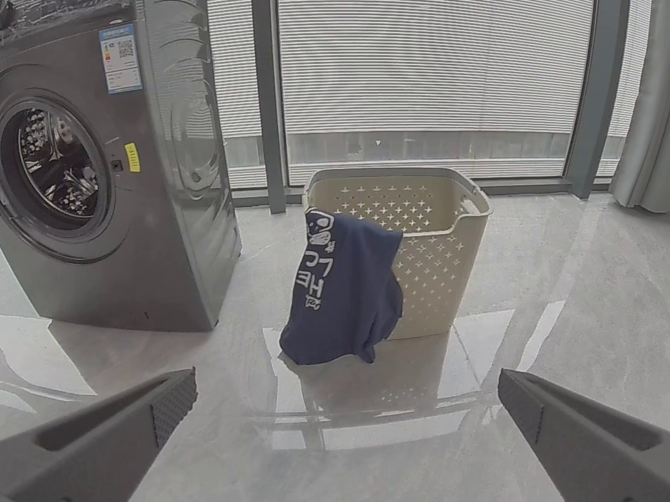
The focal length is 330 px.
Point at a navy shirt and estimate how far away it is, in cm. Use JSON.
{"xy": [344, 291], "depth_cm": 60.5}
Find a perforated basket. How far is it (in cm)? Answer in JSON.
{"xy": [440, 211], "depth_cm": 84.4}
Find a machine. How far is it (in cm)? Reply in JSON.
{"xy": [81, 101], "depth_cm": 48.3}
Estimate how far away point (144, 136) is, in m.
0.52
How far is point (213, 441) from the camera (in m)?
0.53
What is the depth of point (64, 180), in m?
0.84
